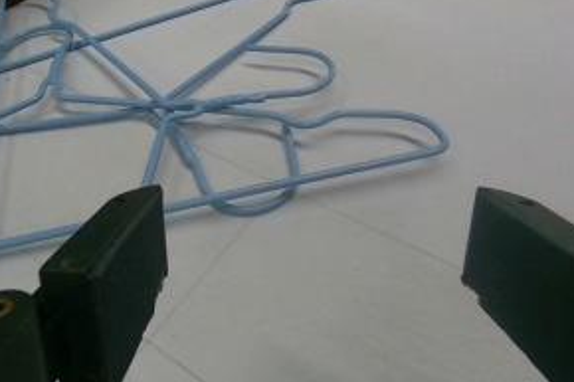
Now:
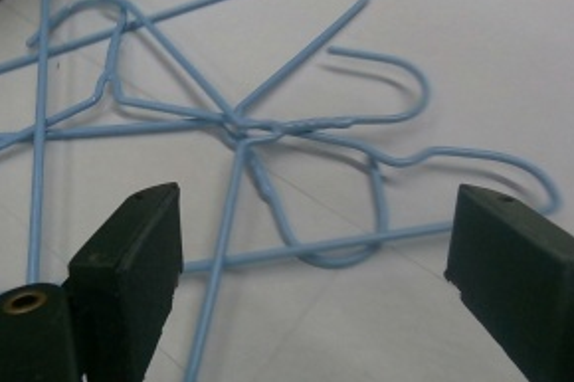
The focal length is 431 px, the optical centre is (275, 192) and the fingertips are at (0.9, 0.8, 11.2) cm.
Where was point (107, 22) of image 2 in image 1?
[55, 44]
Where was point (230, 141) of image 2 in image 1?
[158, 122]
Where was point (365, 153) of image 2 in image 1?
[278, 121]
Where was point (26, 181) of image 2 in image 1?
out of view
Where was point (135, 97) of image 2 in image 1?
[74, 95]
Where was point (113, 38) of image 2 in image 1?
[58, 53]
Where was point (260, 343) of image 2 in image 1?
[177, 281]
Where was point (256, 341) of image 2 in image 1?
[173, 280]
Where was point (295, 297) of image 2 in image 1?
[212, 242]
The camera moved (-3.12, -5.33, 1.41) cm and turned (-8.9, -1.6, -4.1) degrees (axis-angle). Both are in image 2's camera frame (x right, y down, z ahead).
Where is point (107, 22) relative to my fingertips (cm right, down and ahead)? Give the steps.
Same point in image 1: (55, 44)
Lens distortion: small
With the camera's turn undone = (55, 44) rotated by (8.9, 1.6, 4.1) degrees = (69, -49)
Shift in y = -49 − 22 = -71 px
Pixels from centre = -49 − 192 = -241 px
Depth = (focal length × move down − pixels from centre × move ahead) ÷ shift = (431 × (-5.33) − (-241) × 1.41) ÷ (-71) = (-2297.23 − (-339.81)) ÷ (-71) = -1957.42 ÷ (-71) = 27.6 cm
Right of the camera = (x − centre x) × depth ÷ focal length = (107 − 275) × 27.6 ÷ 431 = -10.8 cm
Down from the camera = (y − centre y) × depth ÷ focal length = (22 − 192) × 27.6 ÷ 431 = -10.9 cm
Offset = (right, down, depth) − fingertips = (-10.8, -10.9, 27.6) − (0.9, 0.8, 11.2) = (-11.7, -11.7, 16.4) cm
Would the fingertips close on that exact spot? no
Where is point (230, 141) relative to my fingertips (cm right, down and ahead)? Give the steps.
Same point in image 1: (158, 122)
Lens distortion: small
With the camera's turn undone = (158, 122) rotated by (8.9, 1.6, 4.1) degrees = (174, 44)
Shift in y = 44 − 141 = -97 px
Pixels from centre = 44 − 192 = -148 px
Depth = (focal length × move down − pixels from centre × move ahead) ÷ shift = (431 × (-5.33) − (-148) × 1.41) ÷ (-97) = (-2297.23 − (-208.68)) ÷ (-97) = -2088.55 ÷ (-97) = 21.5 cm
Right of the camera = (x − centre x) × depth ÷ focal length = (230 − 275) × 21.5 ÷ 431 = -2.2 cm
Down from the camera = (y − centre y) × depth ÷ focal length = (141 − 192) × 21.5 ÷ 431 = -2.5 cm
Offset = (right, down, depth) − fingertips = (-2.2, -2.5, 21.5) − (0.9, 0.8, 11.2) = (-3.1, -3.3, 10.3) cm
Would the fingertips close on that exact spot? no
